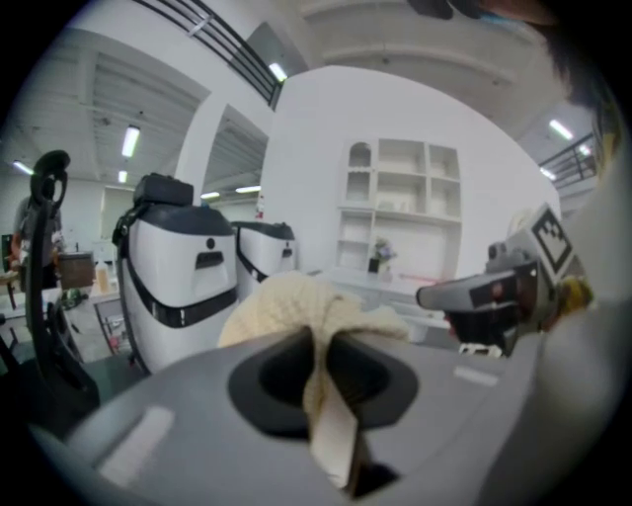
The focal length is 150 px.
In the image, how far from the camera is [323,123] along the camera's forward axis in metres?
1.416

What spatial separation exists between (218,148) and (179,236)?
302.0 centimetres

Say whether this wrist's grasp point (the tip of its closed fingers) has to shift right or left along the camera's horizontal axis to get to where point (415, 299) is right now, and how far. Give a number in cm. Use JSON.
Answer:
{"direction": "right", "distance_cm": 51.2}

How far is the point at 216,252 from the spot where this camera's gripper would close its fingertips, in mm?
711

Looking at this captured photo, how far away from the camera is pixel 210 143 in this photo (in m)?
1.041

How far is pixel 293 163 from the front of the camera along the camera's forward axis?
1573 millimetres

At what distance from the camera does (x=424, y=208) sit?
100.4 centimetres

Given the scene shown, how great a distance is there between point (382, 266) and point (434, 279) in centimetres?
49.1

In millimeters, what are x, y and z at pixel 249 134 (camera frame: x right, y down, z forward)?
(-930, -1639, 1622)

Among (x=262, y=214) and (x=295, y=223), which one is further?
(x=295, y=223)

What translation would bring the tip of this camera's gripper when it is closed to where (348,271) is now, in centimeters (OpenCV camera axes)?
(24.2, 8.8, 106.1)

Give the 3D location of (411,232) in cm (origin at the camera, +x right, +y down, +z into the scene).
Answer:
(83.3, -18.5, 117.9)

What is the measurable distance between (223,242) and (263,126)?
1.891 m

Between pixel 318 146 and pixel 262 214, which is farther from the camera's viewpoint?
pixel 318 146

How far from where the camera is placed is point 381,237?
4.167 feet

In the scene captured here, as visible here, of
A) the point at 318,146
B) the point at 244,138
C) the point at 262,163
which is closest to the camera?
the point at 318,146

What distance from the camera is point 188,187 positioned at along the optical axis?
0.562 m

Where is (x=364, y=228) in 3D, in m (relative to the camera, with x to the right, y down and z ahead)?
(0.450, -0.234, 1.346)

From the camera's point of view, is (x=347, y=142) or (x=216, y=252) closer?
(x=216, y=252)

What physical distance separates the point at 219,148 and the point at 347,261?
3.175m

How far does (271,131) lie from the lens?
5.595ft

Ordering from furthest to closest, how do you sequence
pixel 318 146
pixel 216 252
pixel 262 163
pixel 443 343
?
pixel 262 163, pixel 318 146, pixel 443 343, pixel 216 252

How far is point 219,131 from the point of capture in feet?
5.769

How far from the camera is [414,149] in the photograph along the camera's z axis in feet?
3.351

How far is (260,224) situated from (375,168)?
39.34 inches

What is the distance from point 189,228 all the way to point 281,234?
0.706 m

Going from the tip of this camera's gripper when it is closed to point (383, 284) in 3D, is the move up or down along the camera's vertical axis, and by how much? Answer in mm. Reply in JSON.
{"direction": "down", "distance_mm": 138}
